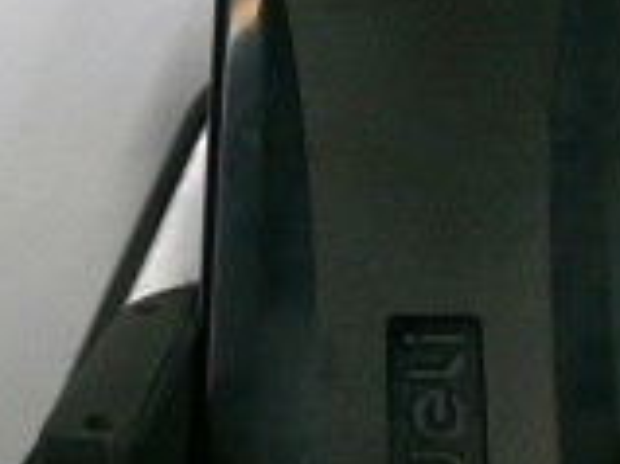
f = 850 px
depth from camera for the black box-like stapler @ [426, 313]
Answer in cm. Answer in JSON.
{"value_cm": 7.9}
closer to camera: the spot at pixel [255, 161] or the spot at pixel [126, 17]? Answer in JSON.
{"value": "spot at pixel [255, 161]"}
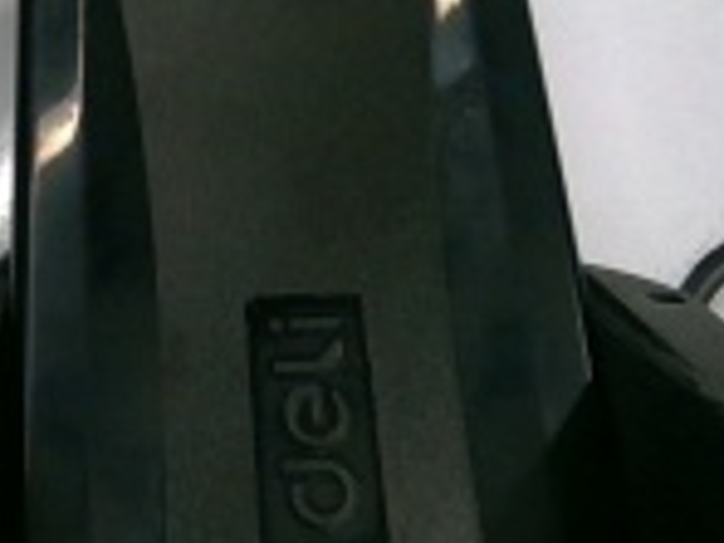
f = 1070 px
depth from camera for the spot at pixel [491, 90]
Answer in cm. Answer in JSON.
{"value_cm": 9.0}
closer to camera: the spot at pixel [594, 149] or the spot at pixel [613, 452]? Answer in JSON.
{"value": "spot at pixel [613, 452]"}
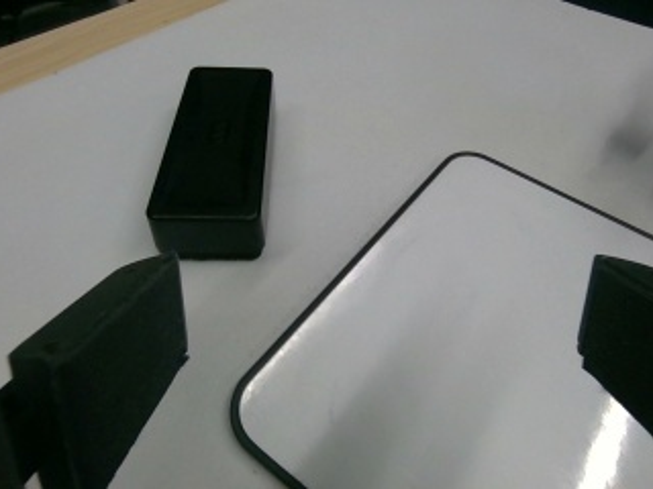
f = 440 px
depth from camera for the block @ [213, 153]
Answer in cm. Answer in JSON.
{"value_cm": 21.7}
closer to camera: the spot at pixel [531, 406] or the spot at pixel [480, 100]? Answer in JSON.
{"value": "spot at pixel [531, 406]"}
